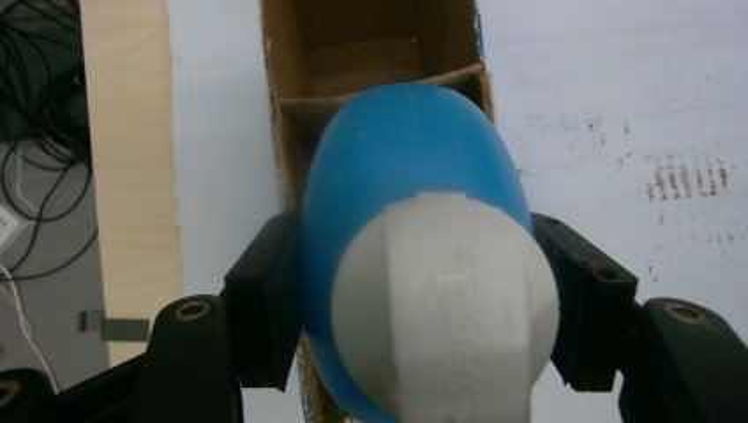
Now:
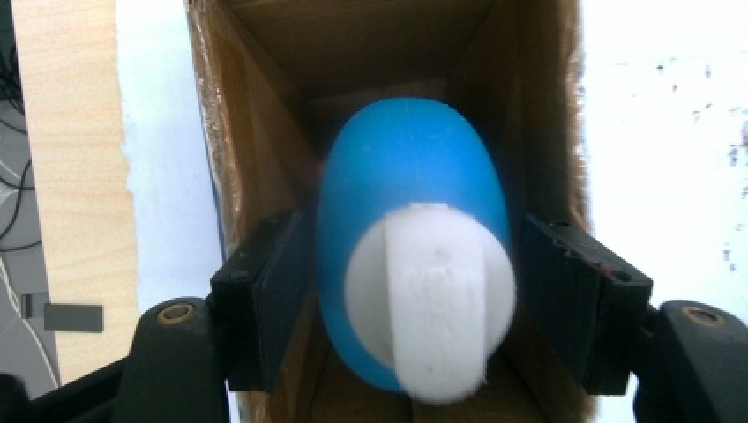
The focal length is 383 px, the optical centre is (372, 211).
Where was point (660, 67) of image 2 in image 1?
[591, 126]
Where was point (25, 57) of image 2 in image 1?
[96, 120]
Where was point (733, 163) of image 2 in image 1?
[650, 198]
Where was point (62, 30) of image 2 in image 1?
[127, 99]
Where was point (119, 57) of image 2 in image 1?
[171, 120]
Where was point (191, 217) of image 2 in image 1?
[226, 246]
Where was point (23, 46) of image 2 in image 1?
[96, 112]
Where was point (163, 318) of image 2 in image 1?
on the gripper
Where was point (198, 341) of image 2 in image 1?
on the gripper
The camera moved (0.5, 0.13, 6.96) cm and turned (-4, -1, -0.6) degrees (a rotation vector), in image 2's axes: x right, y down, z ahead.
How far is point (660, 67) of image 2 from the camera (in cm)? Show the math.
In image 1: (591, 126)
Lens distortion: small
With the camera's turn undone = (591, 126) rotated by (4, 1, 0.6) degrees = (605, 99)
Parallax in x = 605 - 660 = -55 px
Pixels from centre = 605 - 372 = 233 px
Depth = (focal length * move right - pixels from centre * move ahead) / parallax = (383 * 0.5 - 233 * 6.96) / (-55) = (191.5 - 1621.68) / (-55) = -1430.18 / (-55) = 26.0 cm
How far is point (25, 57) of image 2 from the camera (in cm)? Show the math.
In image 1: (96, 120)
Lens distortion: small
With the camera's turn undone = (96, 120) rotated by (4, 1, 0.6) degrees = (102, 90)
Parallax in x = 102 - 25 = 77 px
Pixels from centre = 102 - 372 = -270 px
Depth = (focal length * move right - pixels from centre * move ahead) / parallax = (383 * 0.5 - (-270) * 6.96) / 77 = (191.5 - (-1879.2)) / 77 = 2070.7 / 77 = 26.9 cm
